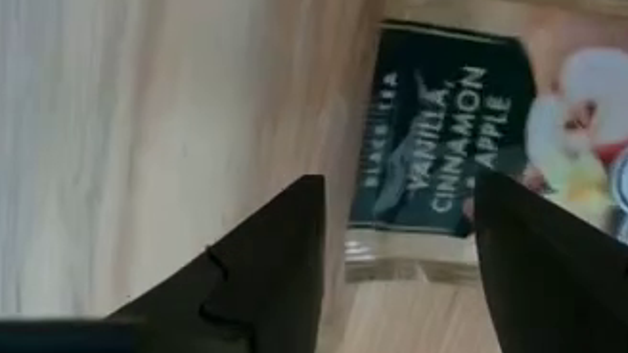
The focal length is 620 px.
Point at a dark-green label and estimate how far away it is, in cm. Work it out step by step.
Pixel: (452, 89)
Endpoints: (367, 121), (522, 146)
Size in pixels = √((522 − 367)² + (146 − 121)²) = 157 px
True size ≈ 3.0 cm
Depth = focal length × true size ÷ size in pixels = 620 × 3.0 ÷ 157 = 11.8 cm
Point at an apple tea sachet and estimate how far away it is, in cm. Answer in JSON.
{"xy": [598, 89], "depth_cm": 11.3}
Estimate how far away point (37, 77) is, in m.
0.117
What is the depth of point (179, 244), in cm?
13.1
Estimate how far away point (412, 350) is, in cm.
14.2
